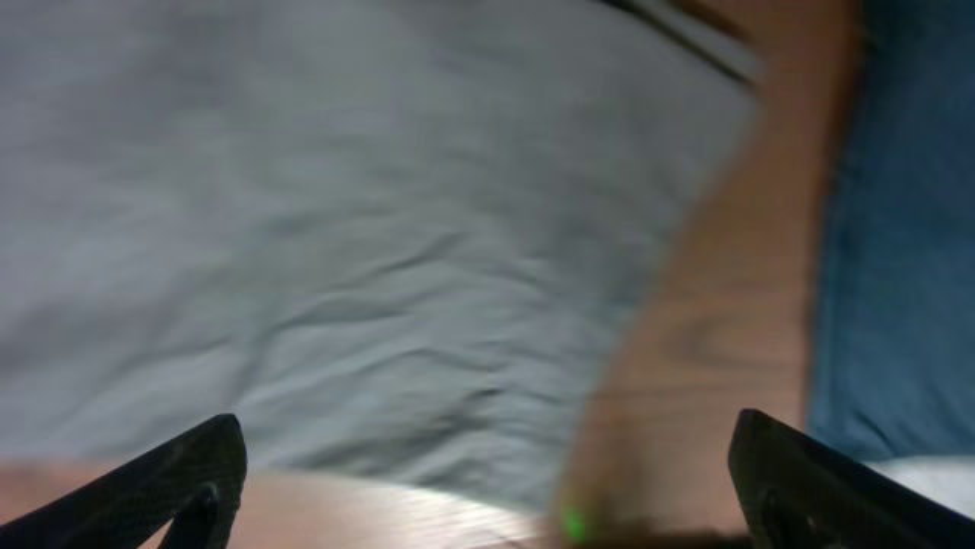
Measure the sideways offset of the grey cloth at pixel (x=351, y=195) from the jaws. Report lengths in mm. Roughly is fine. 69 to the left
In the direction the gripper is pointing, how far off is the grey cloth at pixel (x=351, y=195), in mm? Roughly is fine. 177
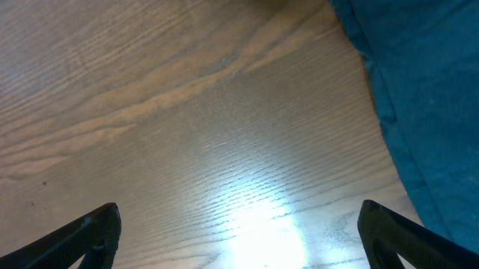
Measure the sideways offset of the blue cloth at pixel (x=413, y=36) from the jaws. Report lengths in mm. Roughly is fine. 155 to the right
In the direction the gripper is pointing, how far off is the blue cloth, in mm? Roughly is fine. 159
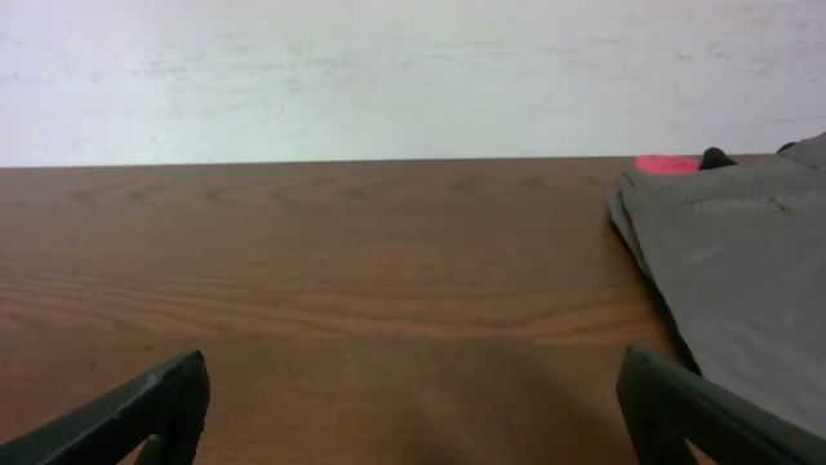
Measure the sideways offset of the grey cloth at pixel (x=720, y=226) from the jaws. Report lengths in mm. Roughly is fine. 264 to the right
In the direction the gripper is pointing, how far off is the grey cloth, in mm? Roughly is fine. 254
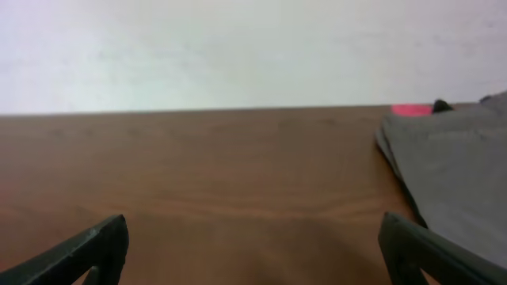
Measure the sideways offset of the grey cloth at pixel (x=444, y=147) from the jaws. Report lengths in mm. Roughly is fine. 270 to the right
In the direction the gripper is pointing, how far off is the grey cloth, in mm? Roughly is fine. 252
